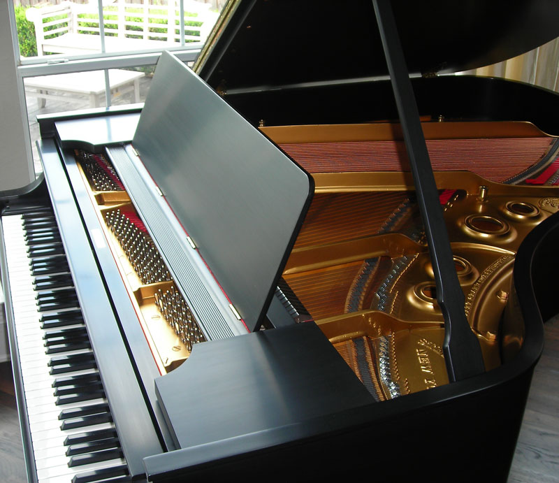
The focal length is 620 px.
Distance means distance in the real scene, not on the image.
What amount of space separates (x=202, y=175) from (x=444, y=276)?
819mm

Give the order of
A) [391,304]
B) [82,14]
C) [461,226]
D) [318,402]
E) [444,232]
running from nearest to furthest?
1. [318,402]
2. [444,232]
3. [391,304]
4. [461,226]
5. [82,14]

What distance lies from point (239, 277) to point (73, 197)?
98cm

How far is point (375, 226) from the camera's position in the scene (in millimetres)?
2346

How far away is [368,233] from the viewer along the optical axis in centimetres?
229

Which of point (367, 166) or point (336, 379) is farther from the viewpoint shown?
point (367, 166)

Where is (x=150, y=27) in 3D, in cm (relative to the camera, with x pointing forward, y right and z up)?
(480, -100, 166)

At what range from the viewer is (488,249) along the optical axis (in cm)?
223

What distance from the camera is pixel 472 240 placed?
227cm

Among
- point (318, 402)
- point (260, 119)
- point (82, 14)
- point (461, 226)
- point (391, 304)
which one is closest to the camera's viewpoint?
point (318, 402)

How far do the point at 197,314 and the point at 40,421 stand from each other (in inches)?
17.5

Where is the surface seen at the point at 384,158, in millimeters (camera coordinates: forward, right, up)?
(2609, 442, 350)

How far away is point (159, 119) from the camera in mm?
2328

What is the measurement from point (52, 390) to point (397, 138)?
185 cm

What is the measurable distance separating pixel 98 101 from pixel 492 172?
10.3 ft

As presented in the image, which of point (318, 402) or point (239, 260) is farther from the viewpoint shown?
point (239, 260)

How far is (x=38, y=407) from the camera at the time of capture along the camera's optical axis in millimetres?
1525

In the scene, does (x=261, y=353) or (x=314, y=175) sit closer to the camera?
(x=261, y=353)

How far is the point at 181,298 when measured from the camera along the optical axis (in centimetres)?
173

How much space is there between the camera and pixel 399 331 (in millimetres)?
1751

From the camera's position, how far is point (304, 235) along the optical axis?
7.28 ft

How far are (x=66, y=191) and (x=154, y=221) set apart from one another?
50 cm

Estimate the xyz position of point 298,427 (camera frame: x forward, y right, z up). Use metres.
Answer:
(1.17, 0.04, -0.35)
